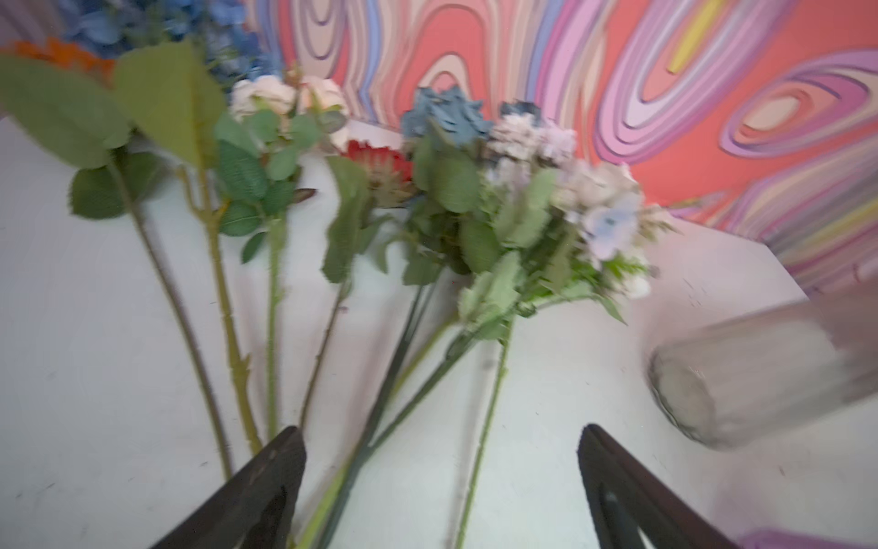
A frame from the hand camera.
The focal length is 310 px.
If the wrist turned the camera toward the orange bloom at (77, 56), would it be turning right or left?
Left
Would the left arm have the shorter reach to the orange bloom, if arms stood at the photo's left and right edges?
Yes
